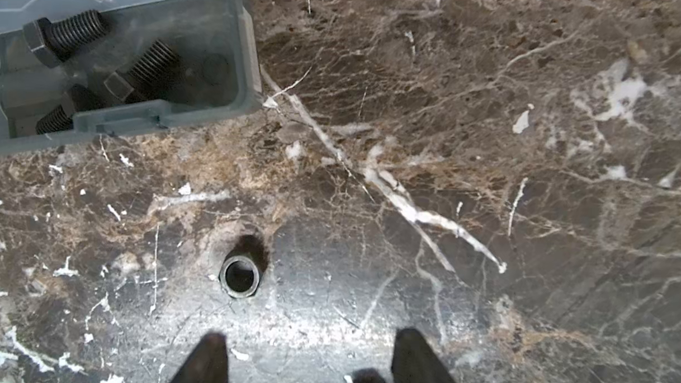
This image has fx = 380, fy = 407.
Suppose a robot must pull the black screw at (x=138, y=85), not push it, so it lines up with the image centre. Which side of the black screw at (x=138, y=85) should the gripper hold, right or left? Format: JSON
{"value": "right"}
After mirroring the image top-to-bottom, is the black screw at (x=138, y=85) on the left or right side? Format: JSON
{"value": "left"}
